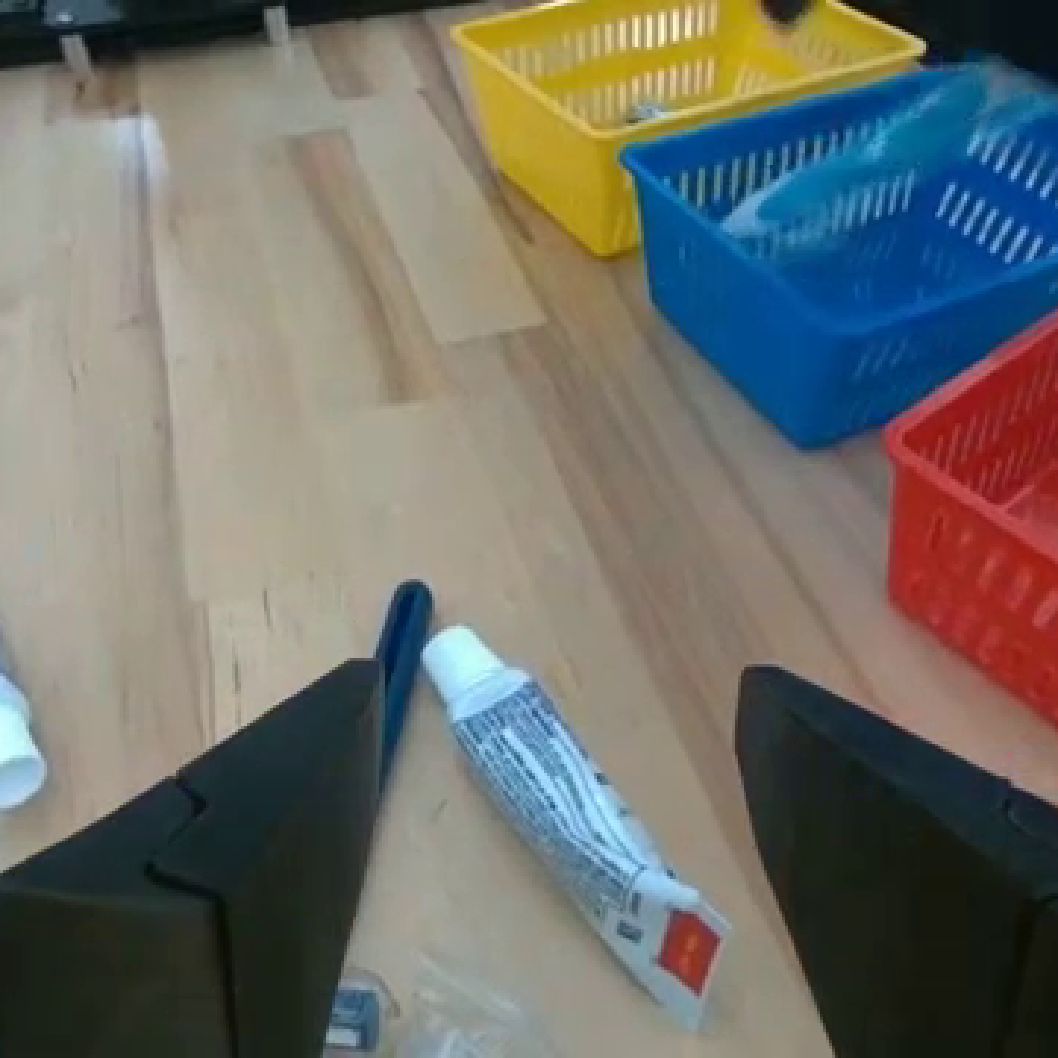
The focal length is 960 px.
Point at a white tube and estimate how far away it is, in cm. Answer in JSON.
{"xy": [662, 930], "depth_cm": 17.9}
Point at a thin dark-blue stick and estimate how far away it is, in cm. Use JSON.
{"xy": [409, 615], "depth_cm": 24.9}
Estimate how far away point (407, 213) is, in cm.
39.4
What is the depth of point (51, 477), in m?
0.295
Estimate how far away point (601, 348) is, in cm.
33.1
